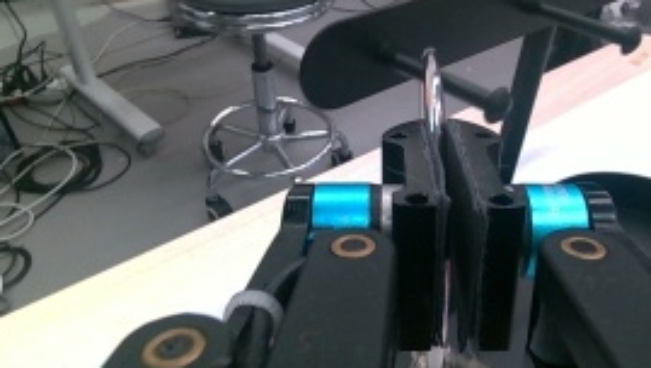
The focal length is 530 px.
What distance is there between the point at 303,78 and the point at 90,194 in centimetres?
133.1

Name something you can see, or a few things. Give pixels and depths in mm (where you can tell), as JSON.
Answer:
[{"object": "black rack bar", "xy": [504, 23], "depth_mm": 168}, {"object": "metal key ring", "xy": [431, 93]}]

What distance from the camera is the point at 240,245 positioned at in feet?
1.154

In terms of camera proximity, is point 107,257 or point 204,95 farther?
point 204,95

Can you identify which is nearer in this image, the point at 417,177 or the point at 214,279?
the point at 417,177

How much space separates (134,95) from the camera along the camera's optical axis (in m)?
1.678

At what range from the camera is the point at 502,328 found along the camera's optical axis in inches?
3.32

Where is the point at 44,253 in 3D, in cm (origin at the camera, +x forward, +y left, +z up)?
(120.7, 59.5, -14.6)

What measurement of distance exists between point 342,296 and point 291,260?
18mm

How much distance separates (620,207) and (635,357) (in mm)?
336

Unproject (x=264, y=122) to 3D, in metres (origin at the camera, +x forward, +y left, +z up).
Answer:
(1.263, 0.139, 0.147)

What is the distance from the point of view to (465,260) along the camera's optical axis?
87mm

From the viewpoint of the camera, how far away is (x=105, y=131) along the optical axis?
153.5 centimetres

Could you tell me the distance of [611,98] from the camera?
46.0cm

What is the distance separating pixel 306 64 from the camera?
0.130 metres

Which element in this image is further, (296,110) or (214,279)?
(296,110)

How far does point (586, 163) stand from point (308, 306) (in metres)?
0.388

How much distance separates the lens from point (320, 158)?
1341mm
